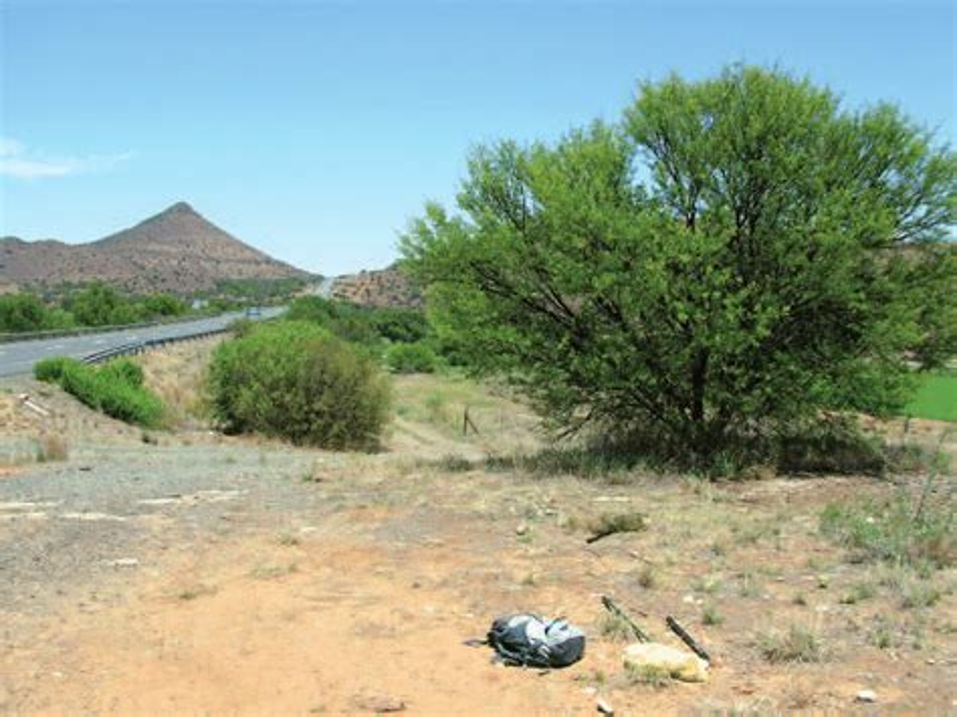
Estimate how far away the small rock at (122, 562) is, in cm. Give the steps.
Opposite edges: (106, 563), (139, 562)
Physical span ≈ 35.1 cm
Span in pixels = sqrt((139 - 106)^2 + (563 - 562)^2) = 33 px
Focal length ≈ 970 px
Depth = focal length * physical span / span in pixels = 970 * 35.1 / 33 = 1031.7 cm
